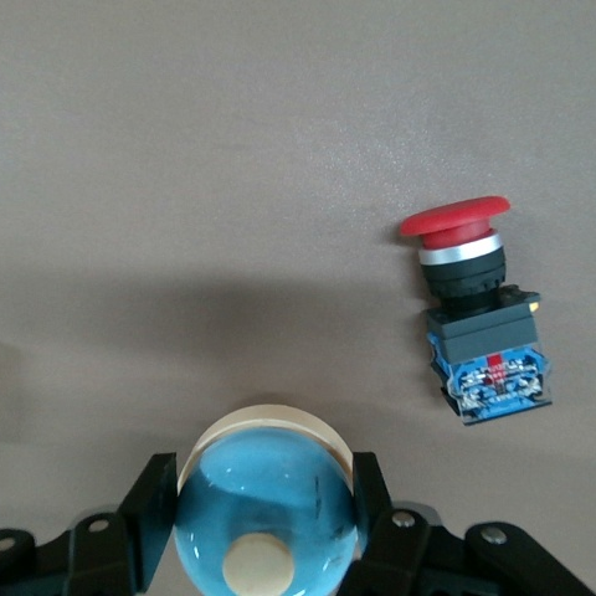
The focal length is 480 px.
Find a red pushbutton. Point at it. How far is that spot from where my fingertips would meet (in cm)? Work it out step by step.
Where the fingertips would meet: pixel (262, 474), depth ≈ 16.4 cm
Red pushbutton: pixel (453, 224), depth ≈ 16.0 cm
Forward = object depth - fingertip depth = 16.0 - 16.4 = -0.4 cm
Right of the fingertips ≈ 6.4 cm
Down from the fingertips ≈ -8.5 cm
Total distance = sqrt(forward^2 + right^2 + down^2) = sqrt((-0.4)^2 + 6.4^2 + (-8.5)^2) = 10.6 cm
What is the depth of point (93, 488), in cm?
21.6
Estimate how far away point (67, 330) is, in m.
0.207
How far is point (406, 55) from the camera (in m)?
0.184
